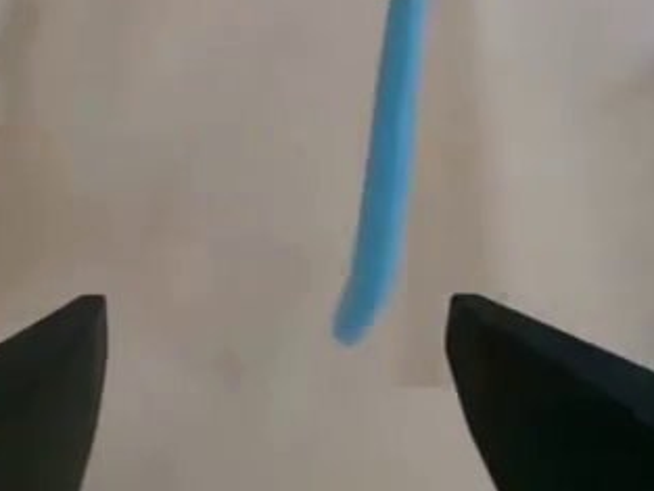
Of point <209, 67> and point <7, 157>, is the latter farther from the camera? Answer in JSON. -> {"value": false}
Please tell me the depth of point <268, 268> as seen from the camera. (in cm) Answer in JSON. -> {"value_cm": 22.6}
Say whether point <153, 308> is located less than 50 cm from the camera that shot this. Answer in JSON. -> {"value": true}
point <366, 443> further than 10 cm from cam
Answer in JSON. -> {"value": true}
